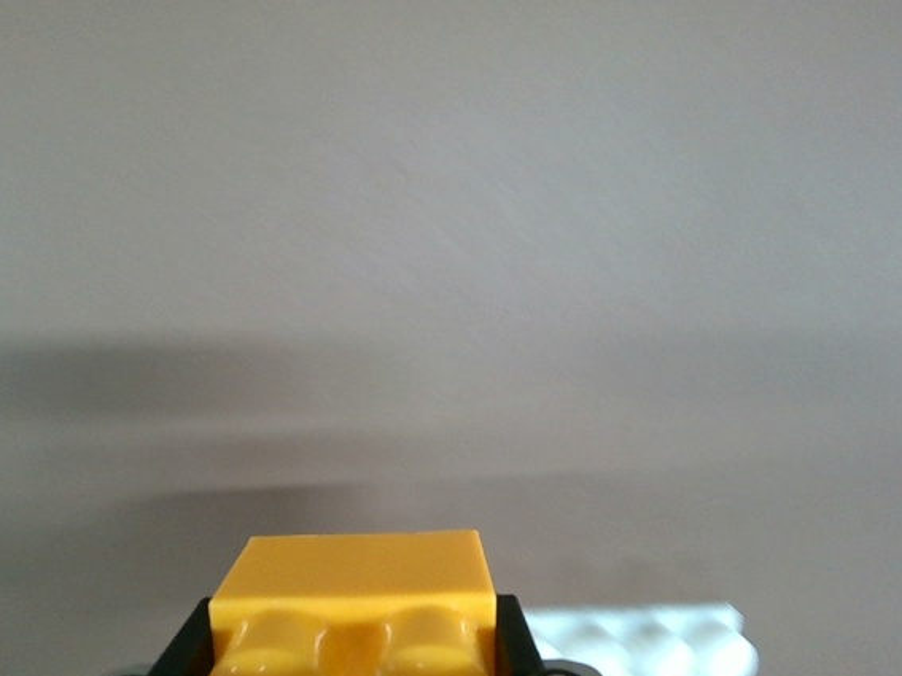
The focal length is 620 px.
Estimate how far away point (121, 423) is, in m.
0.243
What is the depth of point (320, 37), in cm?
23.2
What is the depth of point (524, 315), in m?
0.262
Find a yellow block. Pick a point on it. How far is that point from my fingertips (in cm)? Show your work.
Where the fingertips would meet: at (360, 621), depth ≈ 16.4 cm
Yellow block: at (342, 629), depth ≈ 13.1 cm
Ahead = object depth − fingertip depth = 13.1 − 16.4 = -3.3 cm
Right of the fingertips ≈ -0.2 cm
Down from the fingertips ≈ -1.1 cm
Distance = √(ahead² + right² + down²) = √((-3.3)² + (-0.2)² + (-1.1)²) = 3.5 cm
